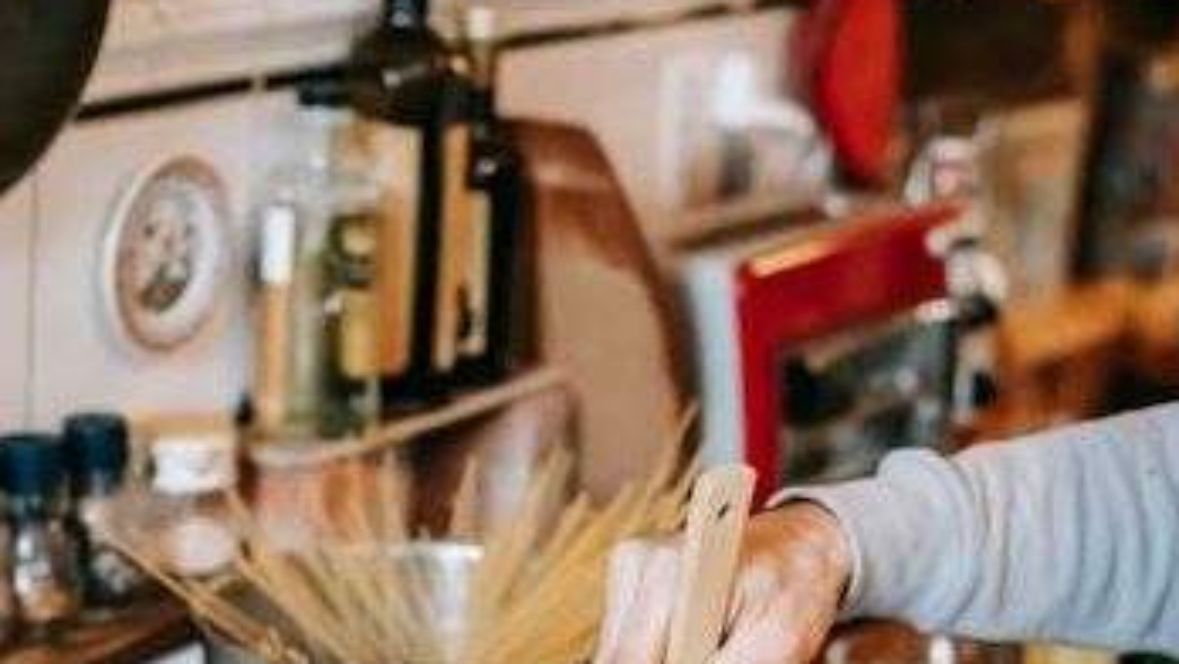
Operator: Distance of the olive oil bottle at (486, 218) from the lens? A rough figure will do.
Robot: 10 ft
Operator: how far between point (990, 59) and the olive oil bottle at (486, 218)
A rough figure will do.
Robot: 3 ft
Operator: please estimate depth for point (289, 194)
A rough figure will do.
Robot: 9 ft
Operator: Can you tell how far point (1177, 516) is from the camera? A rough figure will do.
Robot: 8 ft
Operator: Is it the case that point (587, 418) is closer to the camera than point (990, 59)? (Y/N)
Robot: Y
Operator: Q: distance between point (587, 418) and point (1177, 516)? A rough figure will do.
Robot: 2 ft
